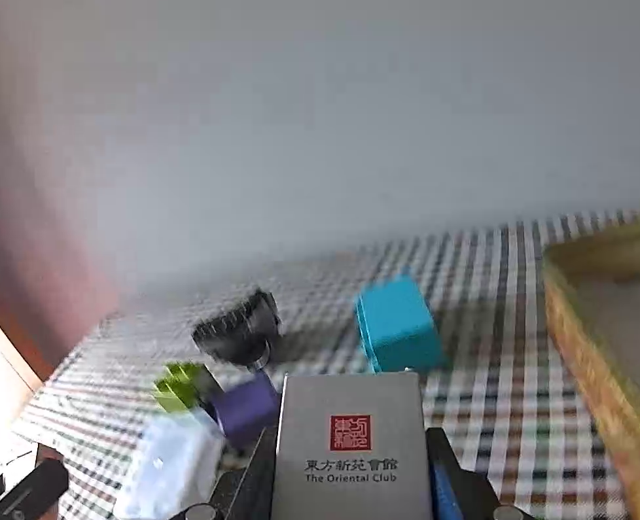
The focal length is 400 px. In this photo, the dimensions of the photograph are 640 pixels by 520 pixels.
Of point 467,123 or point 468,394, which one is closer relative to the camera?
point 468,394

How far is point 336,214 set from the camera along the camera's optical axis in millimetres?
421

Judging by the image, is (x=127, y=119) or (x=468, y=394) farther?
(x=127, y=119)

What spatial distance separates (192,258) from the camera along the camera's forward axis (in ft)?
1.728

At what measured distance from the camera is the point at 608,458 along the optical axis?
0.125 metres

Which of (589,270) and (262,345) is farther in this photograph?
(262,345)

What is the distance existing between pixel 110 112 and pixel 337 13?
1.038 feet

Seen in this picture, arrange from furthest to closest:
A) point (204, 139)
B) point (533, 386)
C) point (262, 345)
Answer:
point (204, 139)
point (262, 345)
point (533, 386)

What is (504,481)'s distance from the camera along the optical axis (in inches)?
5.59

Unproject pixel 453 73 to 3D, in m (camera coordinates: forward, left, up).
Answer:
(0.311, -0.110, 0.166)

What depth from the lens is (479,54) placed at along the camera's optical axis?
0.293 metres

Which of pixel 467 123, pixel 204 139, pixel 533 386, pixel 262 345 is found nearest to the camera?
pixel 533 386

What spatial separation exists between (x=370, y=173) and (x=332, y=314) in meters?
0.150

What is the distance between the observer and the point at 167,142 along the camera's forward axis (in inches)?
17.66

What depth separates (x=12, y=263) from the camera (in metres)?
0.756

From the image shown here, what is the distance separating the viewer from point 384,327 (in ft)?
0.741

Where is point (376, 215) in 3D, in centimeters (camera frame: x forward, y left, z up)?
(40.5, -5.6, 4.6)

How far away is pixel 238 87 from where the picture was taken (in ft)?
1.265

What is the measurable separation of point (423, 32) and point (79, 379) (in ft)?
1.731

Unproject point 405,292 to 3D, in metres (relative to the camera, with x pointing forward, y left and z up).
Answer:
(0.247, -0.053, -0.019)

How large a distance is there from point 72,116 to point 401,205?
0.474 m

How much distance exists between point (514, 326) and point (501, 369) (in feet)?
0.126

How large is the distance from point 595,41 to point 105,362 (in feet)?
1.978
